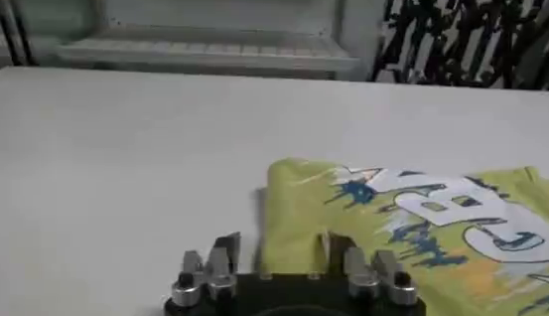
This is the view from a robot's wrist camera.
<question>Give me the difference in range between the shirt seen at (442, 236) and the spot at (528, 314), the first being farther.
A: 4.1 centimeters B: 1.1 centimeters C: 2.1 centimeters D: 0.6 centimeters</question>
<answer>A</answer>
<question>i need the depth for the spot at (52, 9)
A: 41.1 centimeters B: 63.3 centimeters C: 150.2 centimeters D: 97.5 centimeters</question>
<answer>D</answer>
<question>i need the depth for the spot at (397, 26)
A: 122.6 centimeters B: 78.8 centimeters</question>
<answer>A</answer>
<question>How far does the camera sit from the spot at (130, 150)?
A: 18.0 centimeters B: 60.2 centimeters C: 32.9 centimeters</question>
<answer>C</answer>
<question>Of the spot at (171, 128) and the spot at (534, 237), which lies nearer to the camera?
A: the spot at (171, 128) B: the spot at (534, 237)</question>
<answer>B</answer>
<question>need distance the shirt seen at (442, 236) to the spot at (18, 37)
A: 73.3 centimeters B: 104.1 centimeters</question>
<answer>B</answer>
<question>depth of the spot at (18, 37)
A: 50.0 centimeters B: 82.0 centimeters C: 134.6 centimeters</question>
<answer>B</answer>
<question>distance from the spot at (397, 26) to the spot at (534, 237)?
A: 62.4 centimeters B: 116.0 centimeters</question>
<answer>B</answer>
